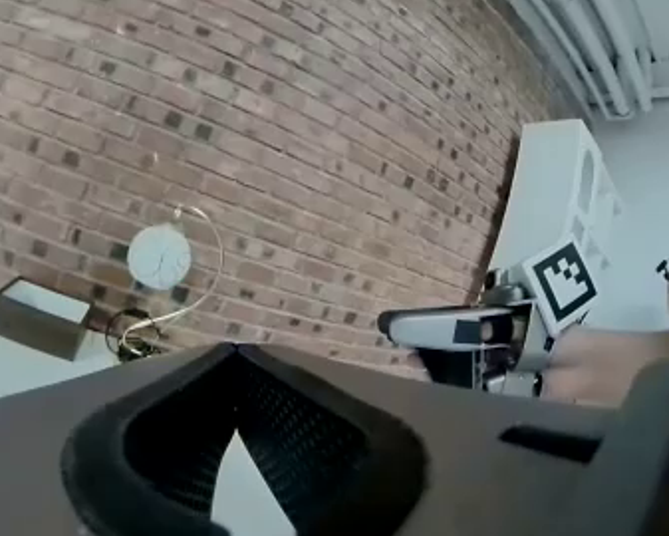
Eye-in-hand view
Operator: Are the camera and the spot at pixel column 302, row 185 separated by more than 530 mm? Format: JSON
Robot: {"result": true}
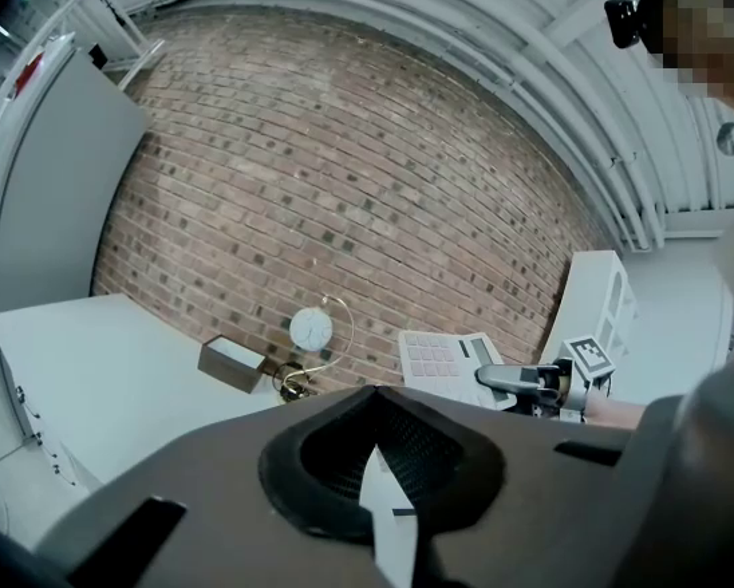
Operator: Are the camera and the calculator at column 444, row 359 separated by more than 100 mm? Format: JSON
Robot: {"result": true}
